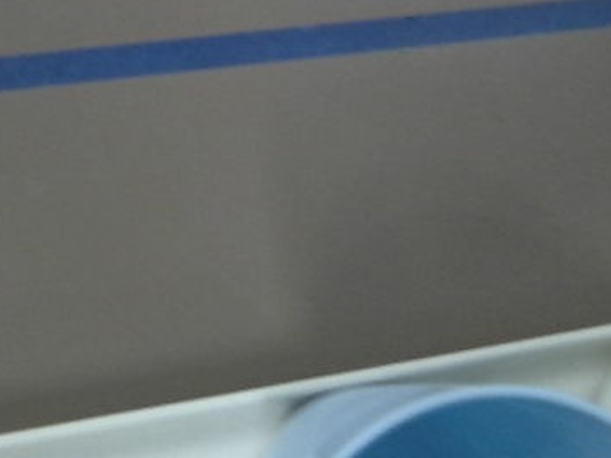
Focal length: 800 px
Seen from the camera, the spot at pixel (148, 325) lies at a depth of 21 cm.
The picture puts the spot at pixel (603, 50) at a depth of 25 cm.
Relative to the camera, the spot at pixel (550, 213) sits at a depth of 24 cm.
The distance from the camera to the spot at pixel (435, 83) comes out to 24 cm.
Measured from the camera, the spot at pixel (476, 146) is 24 cm away.
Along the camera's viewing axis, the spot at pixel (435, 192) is 23 cm out.
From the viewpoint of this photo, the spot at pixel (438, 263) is 23 cm away.
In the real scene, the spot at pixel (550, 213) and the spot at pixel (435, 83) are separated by 5 cm, point to point.
